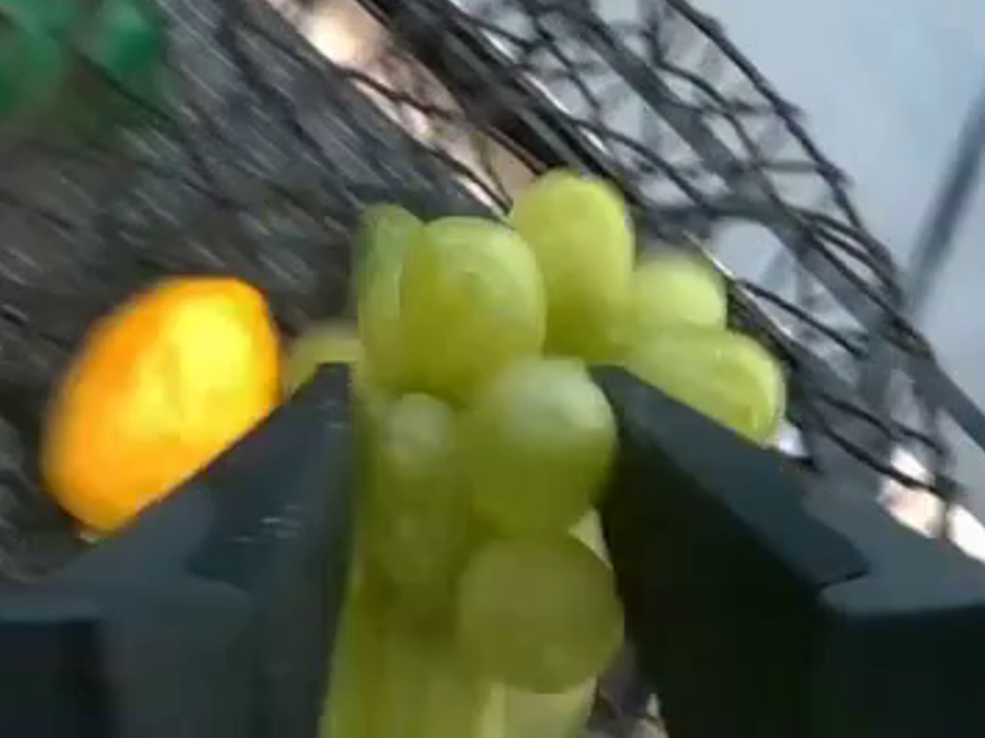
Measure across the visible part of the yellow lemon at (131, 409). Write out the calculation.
True span ~ 7.8 cm
Edge pixels: (44, 479), (268, 301)
Apparent span = sqrt((268 - 44)**2 + (479 - 301)**2) = 286 px
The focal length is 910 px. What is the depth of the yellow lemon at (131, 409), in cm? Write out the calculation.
Distance from the camera = focal length * true span / apparent span = 910 * 7.8 / 286 = 24.8 cm
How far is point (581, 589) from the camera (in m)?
0.09
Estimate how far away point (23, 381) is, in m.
0.28
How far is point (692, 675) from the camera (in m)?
0.08
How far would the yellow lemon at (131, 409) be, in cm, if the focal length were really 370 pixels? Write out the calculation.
Distance from the camera = focal length * true span / apparent span = 370 * 7.8 / 286 = 10.1 cm
